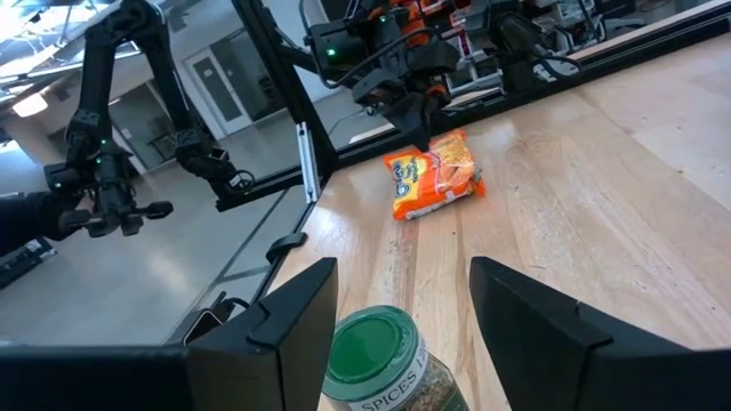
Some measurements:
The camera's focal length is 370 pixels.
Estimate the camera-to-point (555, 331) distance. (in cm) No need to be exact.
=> roughly 7 centimetres
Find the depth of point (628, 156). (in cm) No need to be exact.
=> roughly 36 centimetres
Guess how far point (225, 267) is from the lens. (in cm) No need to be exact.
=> roughly 254 centimetres
